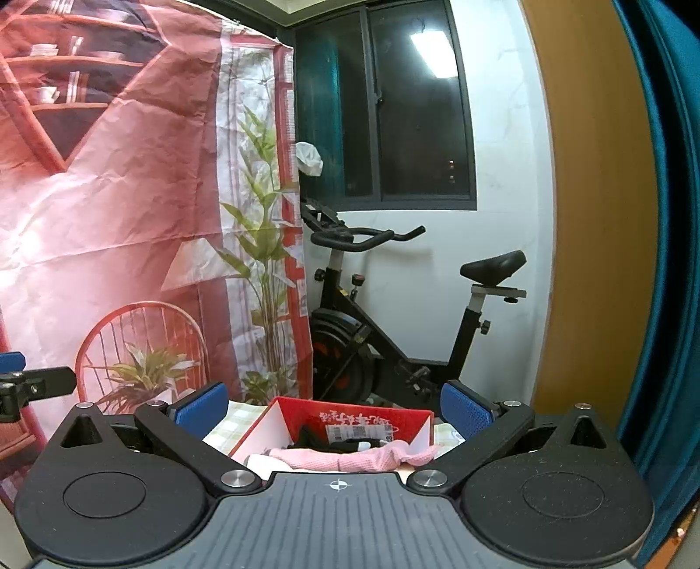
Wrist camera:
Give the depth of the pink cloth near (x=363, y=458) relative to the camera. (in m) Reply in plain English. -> Along the camera's viewing axis, the pink cloth near (x=363, y=458) is 0.482 m out.
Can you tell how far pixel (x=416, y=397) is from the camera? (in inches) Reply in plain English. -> Pixel (x=416, y=397) has a depth from the camera of 51.1 in.
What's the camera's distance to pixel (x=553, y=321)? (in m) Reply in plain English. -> The distance from the camera to pixel (x=553, y=321) is 0.684 m.
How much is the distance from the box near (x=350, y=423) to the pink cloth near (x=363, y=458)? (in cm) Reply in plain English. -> As the crow flies, the box near (x=350, y=423) to the pink cloth near (x=363, y=458) is 11.7 cm.
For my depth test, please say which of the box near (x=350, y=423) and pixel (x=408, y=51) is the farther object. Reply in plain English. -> In terms of distance to the camera, between the box near (x=350, y=423) and pixel (x=408, y=51) the larger belongs to pixel (x=408, y=51).
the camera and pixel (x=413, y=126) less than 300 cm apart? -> Yes.
